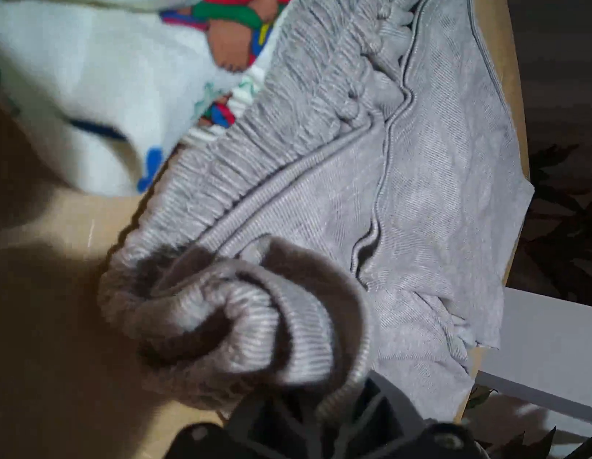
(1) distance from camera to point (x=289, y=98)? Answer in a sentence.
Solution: The camera is 12.8 cm from point (x=289, y=98).
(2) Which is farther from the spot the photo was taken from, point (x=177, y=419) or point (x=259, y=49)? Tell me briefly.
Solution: point (x=177, y=419)
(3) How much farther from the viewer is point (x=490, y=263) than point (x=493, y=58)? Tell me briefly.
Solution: Close to 6.3 cm.
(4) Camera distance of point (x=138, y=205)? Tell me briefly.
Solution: Somewhere near 11.0 cm.
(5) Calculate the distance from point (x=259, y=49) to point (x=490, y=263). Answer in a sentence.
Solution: I'd say 40.3 cm.
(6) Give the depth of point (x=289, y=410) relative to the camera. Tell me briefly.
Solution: Roughly 9.3 cm from the viewpoint.
